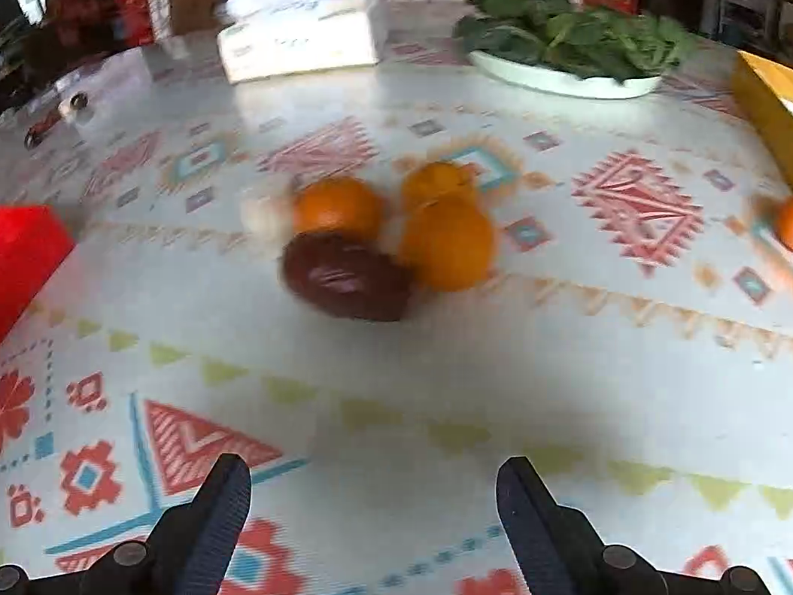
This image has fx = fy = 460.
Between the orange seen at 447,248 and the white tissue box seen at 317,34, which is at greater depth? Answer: the white tissue box
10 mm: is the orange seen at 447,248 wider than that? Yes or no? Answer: yes
